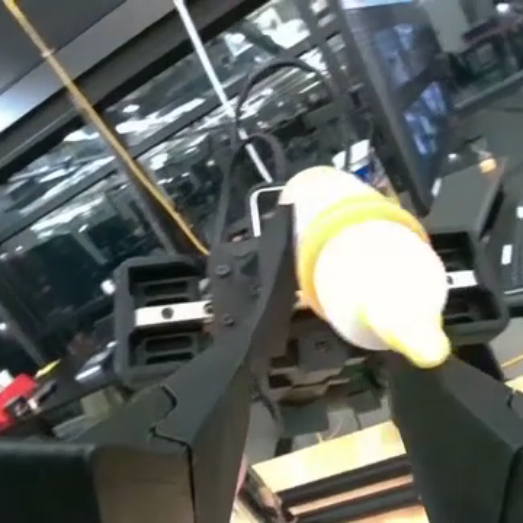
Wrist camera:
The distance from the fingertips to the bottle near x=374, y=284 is 0.025 metres.
